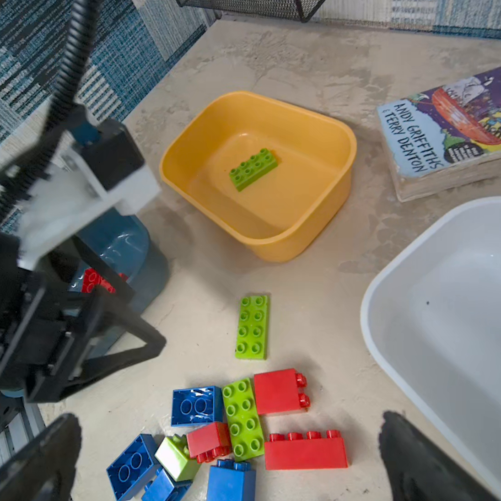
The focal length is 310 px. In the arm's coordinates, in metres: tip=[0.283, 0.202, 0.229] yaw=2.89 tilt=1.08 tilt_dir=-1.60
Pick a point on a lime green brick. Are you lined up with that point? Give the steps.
Lime green brick: at (246, 432)
Spot straight below the gripper: (322, 460)
Gap right in the image ≈ -0.070 m
Gap up in the image ≈ 0.021 m
Image right, in the arm's axes = (cos(yaw), sin(yaw)) = (cos(2.89), sin(2.89)) = (-0.969, 0.249)
Image up, in the arm's axes = (-sin(yaw), cos(yaw)) = (-0.249, -0.969)
Move = gap right × image right + gap up × image up = -0.070 × (-0.969, 0.249) + 0.021 × (-0.249, -0.969) = (0.063, -0.038) m
New position = tip + move = (0.283, 0.202) + (0.063, -0.038) = (0.346, 0.164) m
Distance to move = √(0.063² + (-0.038)²) = 0.074 m
Lined up (within 0.02 m)? 0.074 ≥ 0.02, so no
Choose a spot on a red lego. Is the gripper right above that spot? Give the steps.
Red lego: at (295, 453)
Spot straight below the gripper: (322, 460)
Gap right in the image ≈ -0.021 m
Gap up in the image ≈ 0.004 m
Image right, in the arm's axes = (cos(yaw), sin(yaw)) = (cos(2.89), sin(2.89)) = (-0.969, 0.249)
Image up, in the arm's axes = (-sin(yaw), cos(yaw)) = (-0.249, -0.969)
Move = gap right × image right + gap up × image up = -0.021 × (-0.969, 0.249) + 0.004 × (-0.249, -0.969) = (0.019, -0.009) m
New position = tip + move = (0.283, 0.202) + (0.019, -0.009) = (0.302, 0.193) m
Distance to move = √(0.019² + (-0.009)²) = 0.021 m
Lined up (within 0.02 m)? 0.021 ≥ 0.02, so no
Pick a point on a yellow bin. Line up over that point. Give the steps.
Yellow bin: at (286, 207)
Spot straight below the gripper: (322, 460)
Gap right in the image ≈ -0.009 m
Gap up in the image ≈ 0.262 m
Image right, in the arm's axes = (cos(yaw), sin(yaw)) = (cos(2.89), sin(2.89)) = (-0.969, 0.249)
Image up, in the arm's axes = (-sin(yaw), cos(yaw)) = (-0.249, -0.969)
Move = gap right × image right + gap up × image up = -0.009 × (-0.969, 0.249) + 0.262 × (-0.249, -0.969) = (-0.057, -0.256) m
New position = tip + move = (0.283, 0.202) + (-0.057, -0.256) = (0.226, -0.054) m
Distance to move = √((-0.057)² + (-0.256)²) = 0.262 m
Lined up already (within 0.02 m)? 0.262 ≥ 0.02, so no
